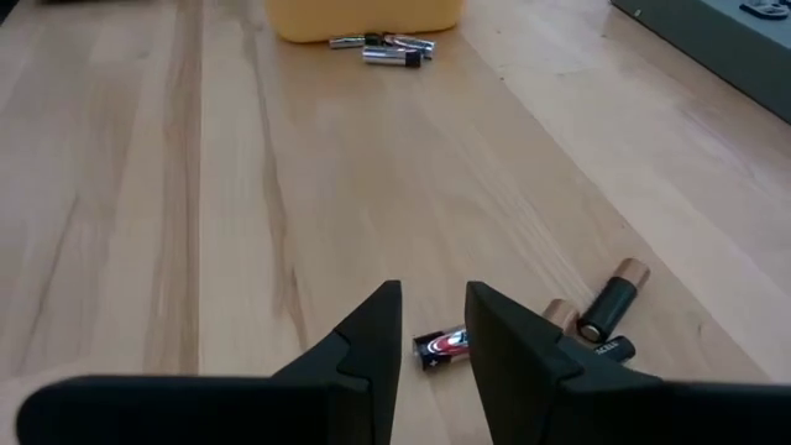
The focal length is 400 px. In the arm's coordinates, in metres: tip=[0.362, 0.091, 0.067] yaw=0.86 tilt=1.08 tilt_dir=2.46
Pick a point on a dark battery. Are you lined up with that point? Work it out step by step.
Dark battery: at (440, 346)
Where the gripper would land, going straight down: (433, 389)
Gap right in the image ≈ 0.004 m
Gap up in the image ≈ 0.014 m
Image right, in the arm's axes = (cos(yaw), sin(yaw)) = (cos(0.86), sin(0.86)) = (0.652, 0.758)
Image up, in the arm's axes = (-sin(yaw), cos(yaw)) = (-0.758, 0.652)
Move = gap right × image right + gap up × image up = 0.004 × (0.652, 0.758) + 0.014 × (-0.758, 0.652) = (-0.008, 0.012) m
New position = tip + move = (0.362, 0.091) + (-0.008, 0.012) = (0.354, 0.103) m
Length of the move = √((-0.008)² + 0.012²) = 0.014 m
Lined up (within 0.02 m)? 0.014 < 0.02, so yes
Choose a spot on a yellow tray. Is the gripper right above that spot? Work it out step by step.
Yellow tray: at (309, 20)
Where the gripper would land, going straight down: (433, 389)
Gap right in the image ≈ -0.088 m
Gap up in the image ≈ 0.289 m
Image right, in the arm's axes = (cos(yaw), sin(yaw)) = (cos(0.86), sin(0.86)) = (0.652, 0.758)
Image up, in the arm's axes = (-sin(yaw), cos(yaw)) = (-0.758, 0.652)
Move = gap right × image right + gap up × image up = -0.088 × (0.652, 0.758) + 0.289 × (-0.758, 0.652) = (-0.276, 0.122) m
New position = tip + move = (0.362, 0.091) + (-0.276, 0.122) = (0.086, 0.213) m
Length of the move = √((-0.276)² + 0.122²) = 0.302 m
Lined up (within 0.02 m)? 0.302 ≥ 0.02, so no
